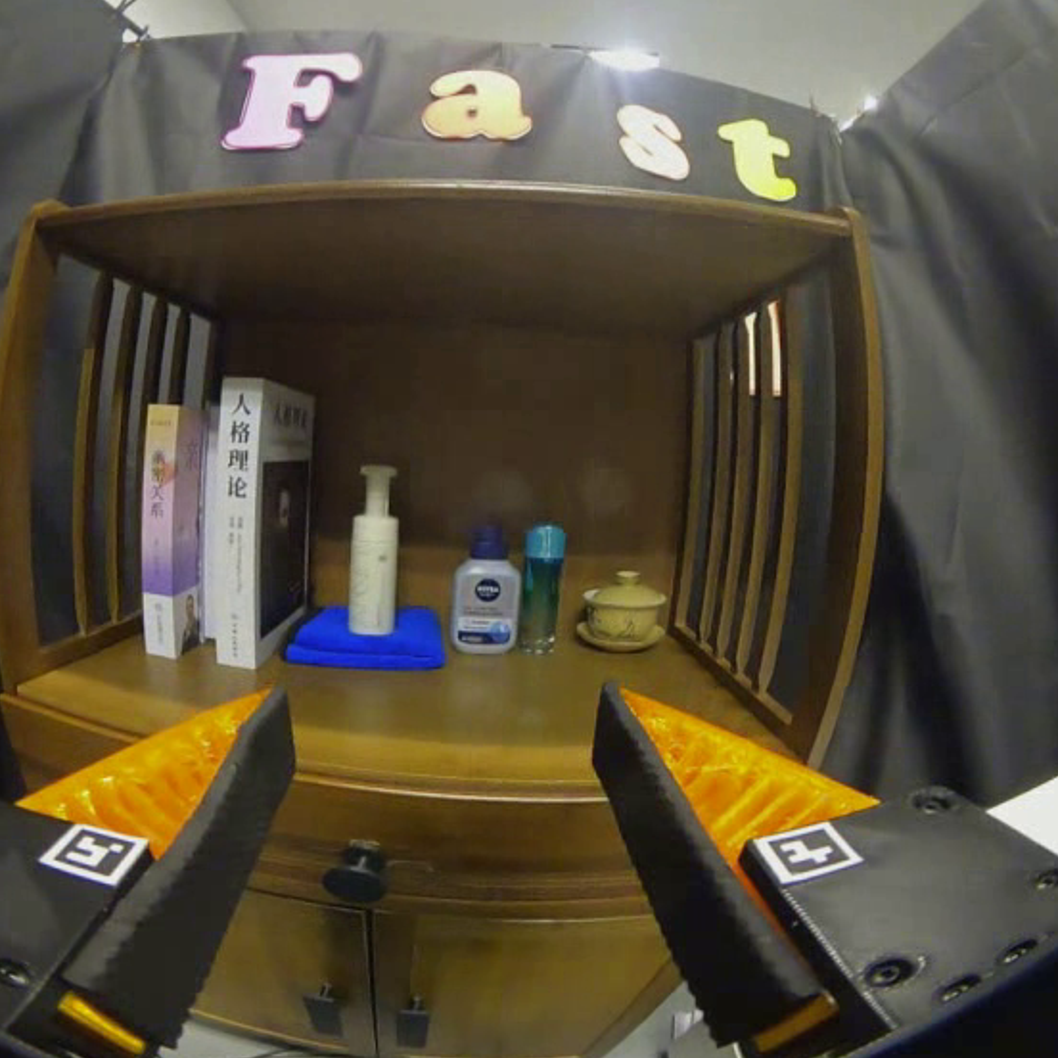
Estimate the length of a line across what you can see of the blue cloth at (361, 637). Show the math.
Physical size ~ 12.9 cm
Edges: (294, 636), (442, 639)
Apparent size = sqrt((442 - 294)**2 + (639 - 636)**2) = 148 px
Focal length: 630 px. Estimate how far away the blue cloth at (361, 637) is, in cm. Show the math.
Distance = focal length * physical size / apparent size = 630 * 12.9 / 148 = 54.9 cm
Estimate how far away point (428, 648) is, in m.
0.513
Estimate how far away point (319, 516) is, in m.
0.671
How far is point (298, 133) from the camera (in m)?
1.157
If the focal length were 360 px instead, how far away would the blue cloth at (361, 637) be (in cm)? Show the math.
Distance = focal length * physical size / apparent size = 360 * 12.9 / 148 = 31.4 cm
